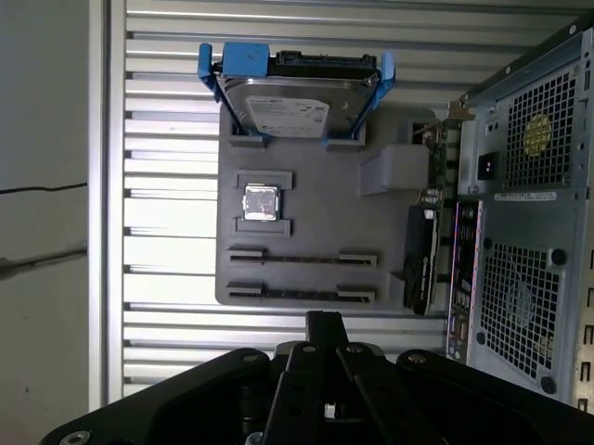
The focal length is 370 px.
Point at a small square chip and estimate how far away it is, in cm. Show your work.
Location: (261, 197)
Edges: (242, 202), (279, 202)
Apparent size = 279 - 242 = 37 px
Physical size ≈ 3.6 cm
Depth = focal length × physical size / apparent size = 370 × 3.6 / 37 = 36.0 cm
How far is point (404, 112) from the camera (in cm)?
36.6
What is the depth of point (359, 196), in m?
0.367
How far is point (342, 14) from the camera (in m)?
0.365
